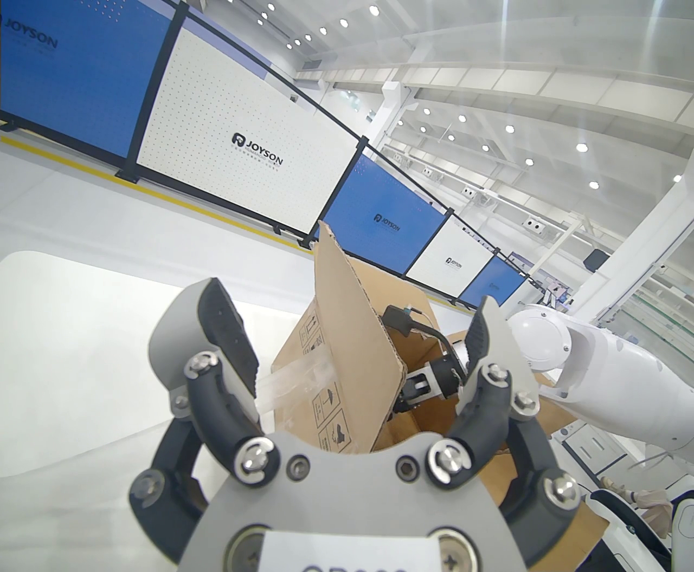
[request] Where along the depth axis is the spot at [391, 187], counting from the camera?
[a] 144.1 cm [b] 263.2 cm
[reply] b
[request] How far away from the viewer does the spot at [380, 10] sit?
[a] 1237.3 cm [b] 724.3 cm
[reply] b
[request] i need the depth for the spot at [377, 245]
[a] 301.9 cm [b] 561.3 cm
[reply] a
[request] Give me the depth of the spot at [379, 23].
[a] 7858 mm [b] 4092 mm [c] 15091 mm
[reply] a
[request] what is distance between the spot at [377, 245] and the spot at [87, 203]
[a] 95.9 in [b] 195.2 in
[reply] a
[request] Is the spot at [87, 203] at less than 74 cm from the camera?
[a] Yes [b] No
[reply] b
